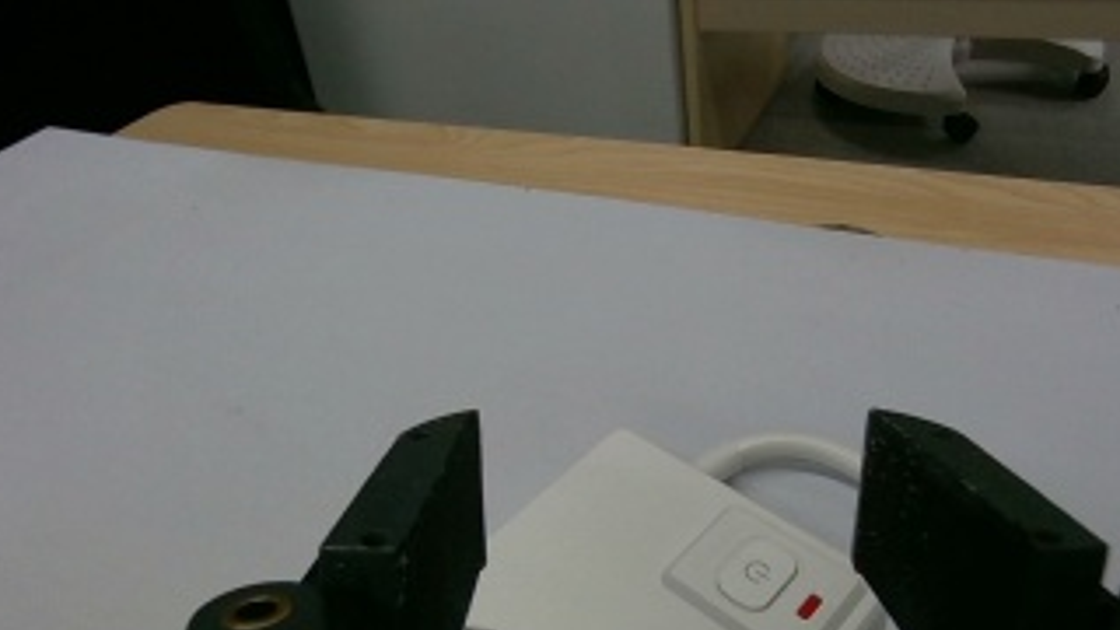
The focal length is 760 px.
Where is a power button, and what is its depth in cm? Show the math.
Location: (757, 572)
Edge pixels: (732, 597), (779, 550)
Apparent size = sqrt((779 - 732)^2 + (597 - 550)^2) = 66 px
Real size ≈ 1.6 cm
Distance from the camera = focal length * real size / apparent size = 760 * 1.6 / 66 = 18.4 cm
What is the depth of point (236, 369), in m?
0.299
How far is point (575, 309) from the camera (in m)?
0.296
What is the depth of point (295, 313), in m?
0.322
